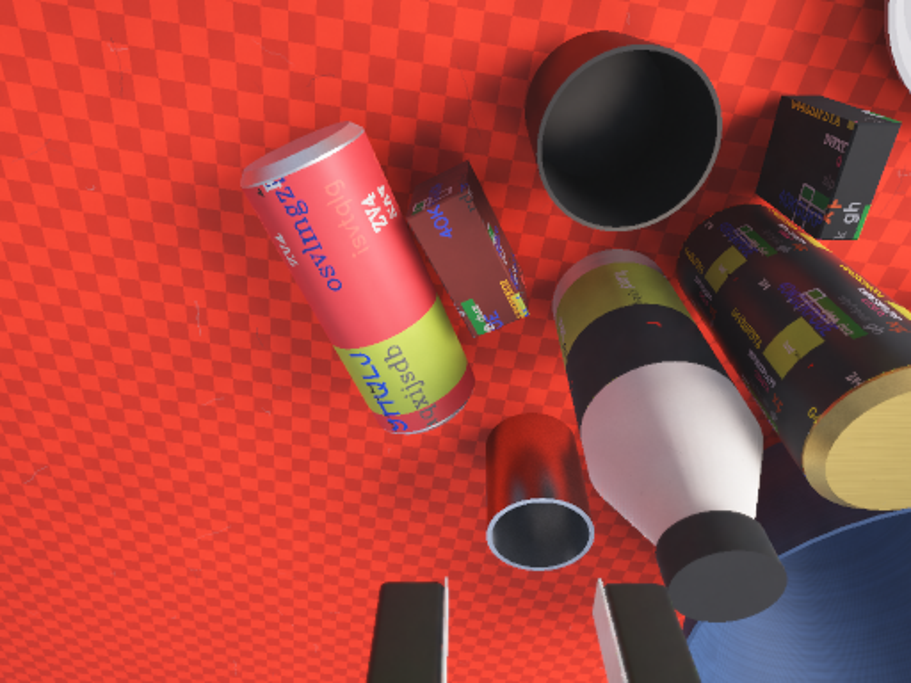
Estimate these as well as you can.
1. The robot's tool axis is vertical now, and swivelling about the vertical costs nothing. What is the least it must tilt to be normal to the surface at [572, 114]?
about 0°
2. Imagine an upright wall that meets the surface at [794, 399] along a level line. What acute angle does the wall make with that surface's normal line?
about 90°
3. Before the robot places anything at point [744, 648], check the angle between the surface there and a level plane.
about 60°
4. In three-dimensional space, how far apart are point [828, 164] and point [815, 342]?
about 2.9 inches
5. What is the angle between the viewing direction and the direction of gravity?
about 32°
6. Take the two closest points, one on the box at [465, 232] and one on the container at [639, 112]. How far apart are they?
about 1.1 inches
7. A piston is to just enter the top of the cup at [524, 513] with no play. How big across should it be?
about 1.9 inches
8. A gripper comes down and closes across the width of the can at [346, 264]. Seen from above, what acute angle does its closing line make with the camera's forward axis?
about 69°
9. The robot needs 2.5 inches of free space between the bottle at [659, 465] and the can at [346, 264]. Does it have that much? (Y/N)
N
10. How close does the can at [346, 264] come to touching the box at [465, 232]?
about 0.2 inches
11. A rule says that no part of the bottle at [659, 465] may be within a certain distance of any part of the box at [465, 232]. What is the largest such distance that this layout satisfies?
about 0.7 inches
